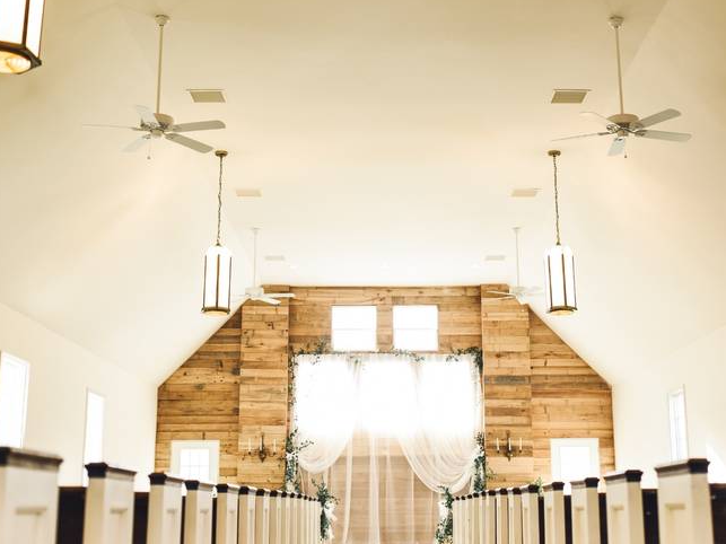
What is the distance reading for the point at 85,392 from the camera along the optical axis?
1217 cm

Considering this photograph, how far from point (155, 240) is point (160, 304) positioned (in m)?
2.02

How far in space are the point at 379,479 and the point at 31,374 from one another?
270 inches

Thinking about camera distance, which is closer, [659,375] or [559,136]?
[559,136]

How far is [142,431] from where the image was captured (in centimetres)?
1500

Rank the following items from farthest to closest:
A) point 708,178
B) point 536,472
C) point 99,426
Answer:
1. point 536,472
2. point 99,426
3. point 708,178

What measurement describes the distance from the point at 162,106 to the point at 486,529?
15.7ft

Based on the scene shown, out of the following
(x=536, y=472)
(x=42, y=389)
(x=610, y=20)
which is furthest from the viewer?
(x=536, y=472)

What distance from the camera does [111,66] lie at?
7.40 metres

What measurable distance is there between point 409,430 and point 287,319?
261 centimetres

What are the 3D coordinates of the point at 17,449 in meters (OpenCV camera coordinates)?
(-0.96, 0.49, 2.78)

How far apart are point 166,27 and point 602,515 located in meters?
4.47

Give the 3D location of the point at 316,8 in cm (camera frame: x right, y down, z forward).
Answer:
(-32, -181, 683)

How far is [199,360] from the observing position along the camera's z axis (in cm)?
1602

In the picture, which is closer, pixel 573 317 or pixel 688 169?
pixel 688 169

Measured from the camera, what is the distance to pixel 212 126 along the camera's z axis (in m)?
6.83

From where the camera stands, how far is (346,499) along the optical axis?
15666mm

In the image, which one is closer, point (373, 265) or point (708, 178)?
point (708, 178)

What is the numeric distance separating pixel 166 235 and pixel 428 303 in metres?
6.06

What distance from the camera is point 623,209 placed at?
10.1m

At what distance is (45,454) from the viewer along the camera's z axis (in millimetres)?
3013

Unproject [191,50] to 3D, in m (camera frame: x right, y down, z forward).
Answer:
(-1.28, -1.66, 7.44)

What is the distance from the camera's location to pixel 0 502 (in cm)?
268
